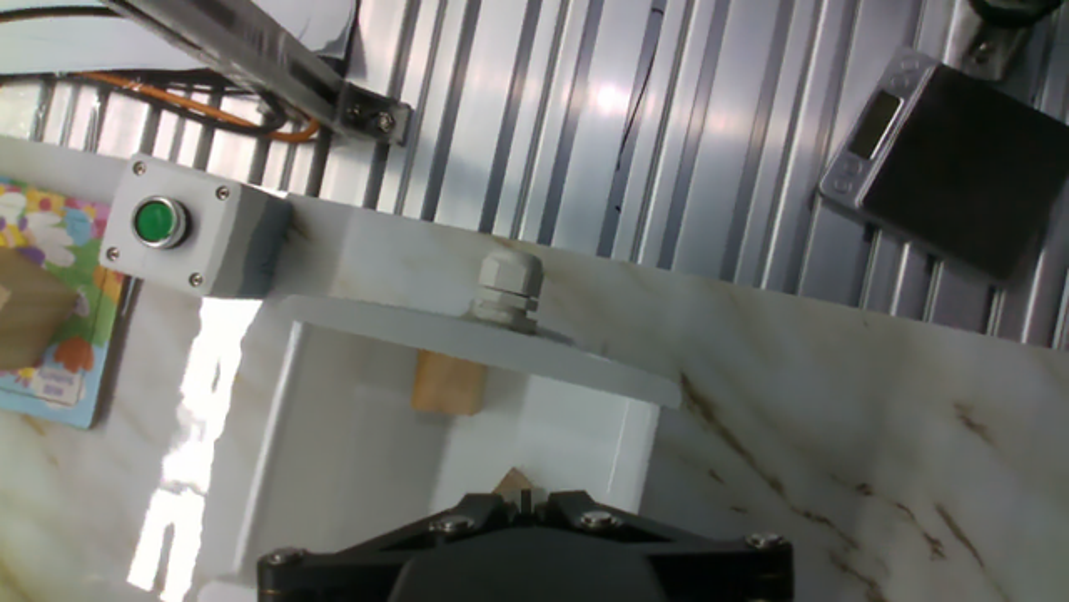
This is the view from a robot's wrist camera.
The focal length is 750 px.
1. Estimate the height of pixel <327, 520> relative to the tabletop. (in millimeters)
107 millimeters
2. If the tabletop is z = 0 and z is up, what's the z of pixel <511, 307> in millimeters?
168 millimeters
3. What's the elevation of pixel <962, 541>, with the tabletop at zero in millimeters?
0 millimeters
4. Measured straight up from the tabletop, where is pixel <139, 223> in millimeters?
83 millimeters
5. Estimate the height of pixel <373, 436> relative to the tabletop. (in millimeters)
107 millimeters
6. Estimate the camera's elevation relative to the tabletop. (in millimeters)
488 millimeters
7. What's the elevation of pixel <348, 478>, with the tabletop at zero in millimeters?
107 millimeters
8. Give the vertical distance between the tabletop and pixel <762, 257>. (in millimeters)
0 millimeters
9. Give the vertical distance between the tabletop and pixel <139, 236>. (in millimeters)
83 millimeters
